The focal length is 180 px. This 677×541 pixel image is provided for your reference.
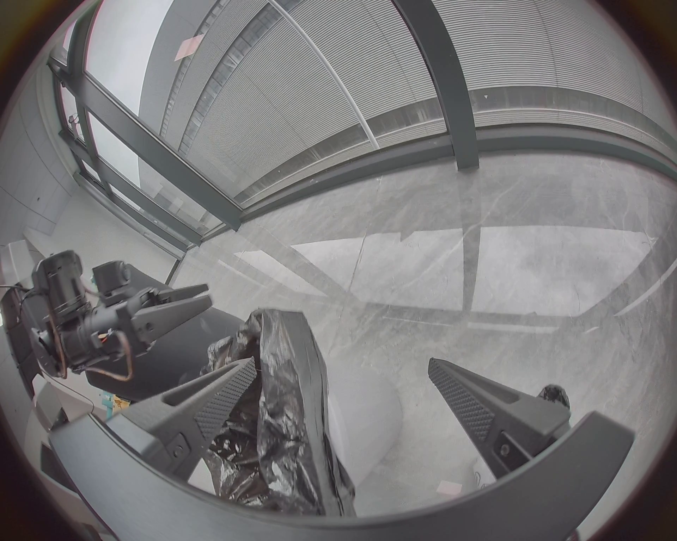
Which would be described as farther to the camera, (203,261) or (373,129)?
(203,261)

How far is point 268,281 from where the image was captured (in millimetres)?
686

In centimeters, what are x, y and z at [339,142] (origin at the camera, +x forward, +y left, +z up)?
(63.8, -0.8, 51.1)

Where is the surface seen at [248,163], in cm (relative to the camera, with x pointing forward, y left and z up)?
(85.5, 48.9, 59.0)

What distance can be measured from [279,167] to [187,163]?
79.5 centimetres

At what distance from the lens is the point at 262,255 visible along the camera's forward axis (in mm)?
824

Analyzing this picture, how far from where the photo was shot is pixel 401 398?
0.274 metres

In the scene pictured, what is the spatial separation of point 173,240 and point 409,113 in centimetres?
408.6

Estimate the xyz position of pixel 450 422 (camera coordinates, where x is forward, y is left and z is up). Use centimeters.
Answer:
(21.0, -18.2, -24.4)

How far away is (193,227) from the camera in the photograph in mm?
2043

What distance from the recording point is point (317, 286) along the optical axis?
52.3 cm

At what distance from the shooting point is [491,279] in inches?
11.05

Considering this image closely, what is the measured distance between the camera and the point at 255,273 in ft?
2.557

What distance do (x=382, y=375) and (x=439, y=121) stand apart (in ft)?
2.434

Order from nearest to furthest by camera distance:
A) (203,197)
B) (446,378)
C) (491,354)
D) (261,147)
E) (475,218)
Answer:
(446,378), (491,354), (475,218), (261,147), (203,197)

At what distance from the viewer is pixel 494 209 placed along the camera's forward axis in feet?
1.084

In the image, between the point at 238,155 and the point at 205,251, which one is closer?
the point at 238,155

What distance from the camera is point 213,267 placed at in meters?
1.242

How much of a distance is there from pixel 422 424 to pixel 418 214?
46.4 cm

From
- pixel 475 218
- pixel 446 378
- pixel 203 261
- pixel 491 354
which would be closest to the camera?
pixel 446 378

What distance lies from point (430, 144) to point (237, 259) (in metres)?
1.091

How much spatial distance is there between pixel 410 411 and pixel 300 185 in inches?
37.84

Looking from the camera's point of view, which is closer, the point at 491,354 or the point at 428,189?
the point at 491,354
